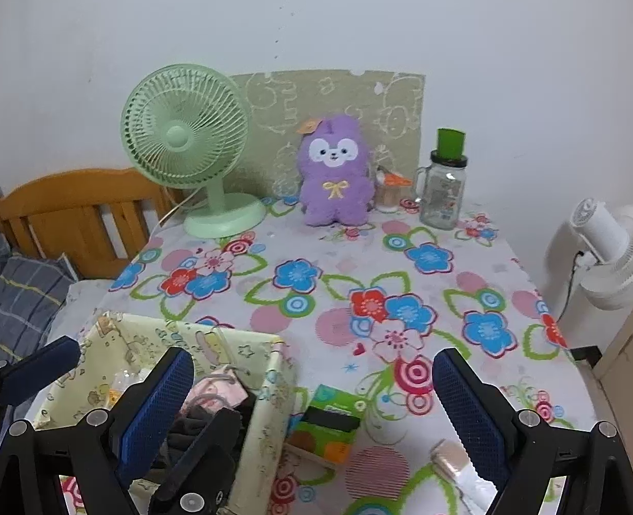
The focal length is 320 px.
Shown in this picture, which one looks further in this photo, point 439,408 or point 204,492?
point 439,408

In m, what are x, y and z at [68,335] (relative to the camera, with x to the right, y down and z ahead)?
(-0.488, 0.152, 0.468)

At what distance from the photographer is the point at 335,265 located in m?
0.501

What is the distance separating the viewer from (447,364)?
0.100 meters

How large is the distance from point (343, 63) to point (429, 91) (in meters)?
0.188

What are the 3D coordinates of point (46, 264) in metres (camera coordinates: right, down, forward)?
(-0.900, 0.017, 0.768)

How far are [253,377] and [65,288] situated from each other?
85.9 cm

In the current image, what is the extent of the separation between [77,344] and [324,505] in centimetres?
23.2

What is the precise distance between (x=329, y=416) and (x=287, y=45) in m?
0.646

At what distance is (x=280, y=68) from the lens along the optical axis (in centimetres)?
57.0

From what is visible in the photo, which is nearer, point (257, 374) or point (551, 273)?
point (257, 374)

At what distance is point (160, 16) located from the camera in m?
0.486

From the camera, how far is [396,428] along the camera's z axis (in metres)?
0.274

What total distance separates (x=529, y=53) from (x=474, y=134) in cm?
25.3

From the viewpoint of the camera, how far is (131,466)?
60 millimetres

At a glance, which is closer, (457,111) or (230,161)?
(230,161)

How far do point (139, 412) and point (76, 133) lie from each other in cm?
92.5

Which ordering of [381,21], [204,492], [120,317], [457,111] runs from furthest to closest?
[457,111] → [381,21] → [120,317] → [204,492]

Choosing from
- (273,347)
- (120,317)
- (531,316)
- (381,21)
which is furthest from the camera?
(381,21)

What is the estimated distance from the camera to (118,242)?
2.725 feet

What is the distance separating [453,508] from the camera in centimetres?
19.6

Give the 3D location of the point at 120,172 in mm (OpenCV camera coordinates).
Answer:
(-501, -220, 678)

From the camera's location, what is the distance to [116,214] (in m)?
0.755
